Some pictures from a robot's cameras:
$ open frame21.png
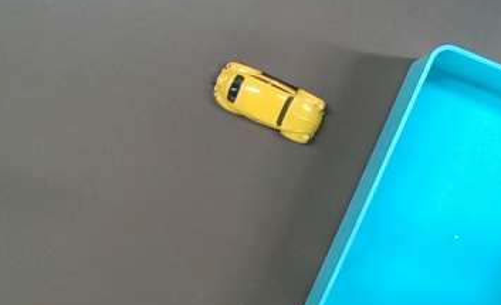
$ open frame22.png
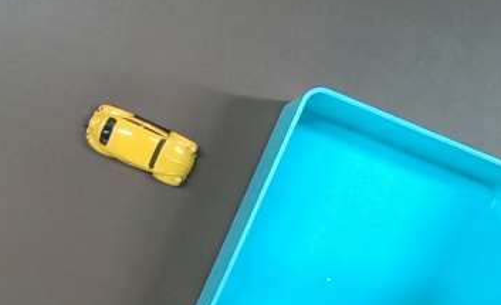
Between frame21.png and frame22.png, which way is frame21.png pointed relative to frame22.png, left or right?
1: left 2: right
1

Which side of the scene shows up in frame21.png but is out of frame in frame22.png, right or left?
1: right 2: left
2

